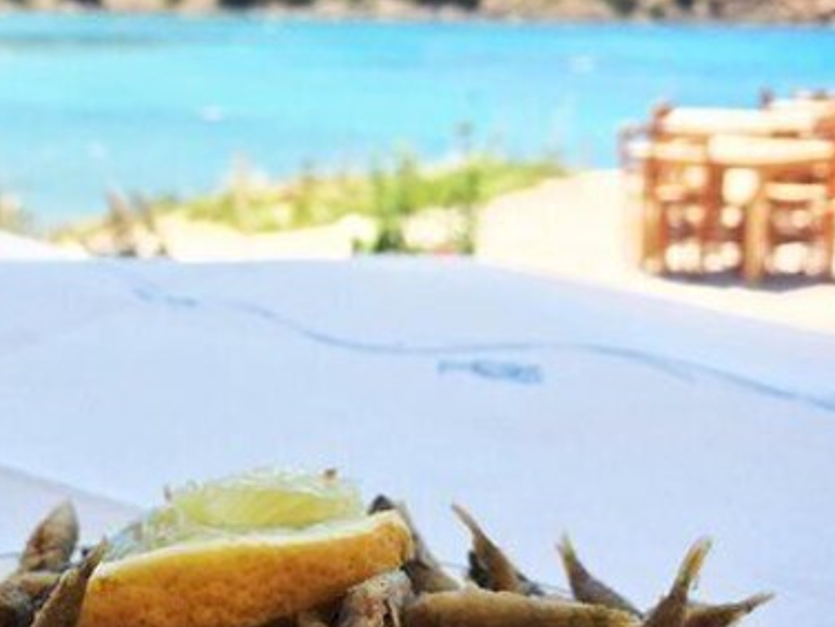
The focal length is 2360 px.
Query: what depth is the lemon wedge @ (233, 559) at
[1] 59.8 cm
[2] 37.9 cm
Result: 2
